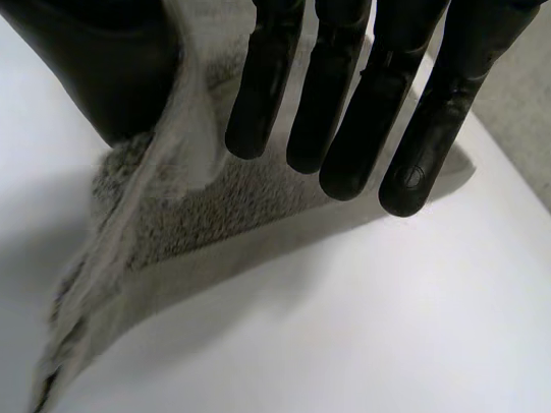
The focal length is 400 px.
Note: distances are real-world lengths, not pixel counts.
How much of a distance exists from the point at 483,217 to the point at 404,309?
0.714 feet

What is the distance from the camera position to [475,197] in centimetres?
44.4

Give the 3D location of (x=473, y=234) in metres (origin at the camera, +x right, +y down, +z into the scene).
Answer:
(0.195, 0.028, 0.391)

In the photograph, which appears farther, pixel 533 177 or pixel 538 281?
pixel 533 177

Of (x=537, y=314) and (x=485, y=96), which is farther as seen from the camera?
(x=485, y=96)

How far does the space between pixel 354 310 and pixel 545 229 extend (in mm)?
400

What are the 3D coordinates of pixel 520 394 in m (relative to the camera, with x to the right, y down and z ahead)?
(0.172, 0.132, 0.275)

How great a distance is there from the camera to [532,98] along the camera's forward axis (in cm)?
52.5

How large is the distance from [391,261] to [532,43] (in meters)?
0.413

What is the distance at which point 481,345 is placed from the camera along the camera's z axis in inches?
11.23

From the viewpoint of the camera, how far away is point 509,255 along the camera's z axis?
1.330 ft

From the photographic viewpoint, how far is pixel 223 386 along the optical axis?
18.2cm

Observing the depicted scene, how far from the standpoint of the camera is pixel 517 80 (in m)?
0.530

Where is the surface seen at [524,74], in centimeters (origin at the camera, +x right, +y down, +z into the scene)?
(33.0, -17.5, 52.4)

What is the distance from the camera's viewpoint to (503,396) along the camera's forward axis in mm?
264

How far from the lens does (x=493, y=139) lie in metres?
0.564

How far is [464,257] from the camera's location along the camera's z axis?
13.90 inches

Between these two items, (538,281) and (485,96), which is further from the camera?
(485,96)

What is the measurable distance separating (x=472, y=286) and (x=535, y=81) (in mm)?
347

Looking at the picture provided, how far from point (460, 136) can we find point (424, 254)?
261mm

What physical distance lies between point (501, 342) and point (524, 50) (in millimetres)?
407
